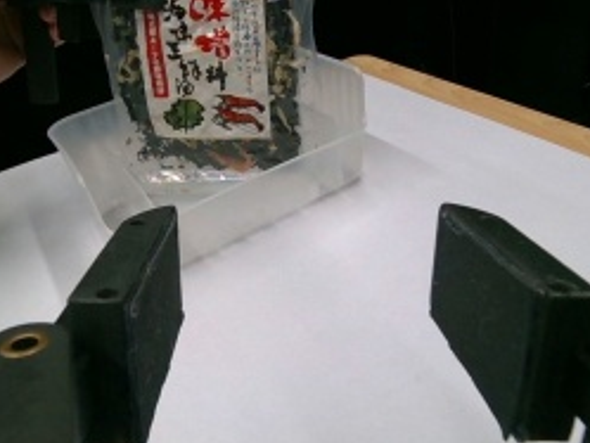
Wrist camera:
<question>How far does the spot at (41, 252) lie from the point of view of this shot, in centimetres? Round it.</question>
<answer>42 cm</answer>
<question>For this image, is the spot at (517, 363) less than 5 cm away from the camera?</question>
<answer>no</answer>
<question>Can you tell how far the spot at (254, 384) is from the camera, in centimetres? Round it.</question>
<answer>29 cm</answer>
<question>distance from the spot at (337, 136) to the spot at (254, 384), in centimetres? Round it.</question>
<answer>23 cm</answer>
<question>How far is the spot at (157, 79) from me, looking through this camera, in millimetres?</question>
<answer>397 mm</answer>
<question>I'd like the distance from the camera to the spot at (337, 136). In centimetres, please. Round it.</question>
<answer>44 cm</answer>
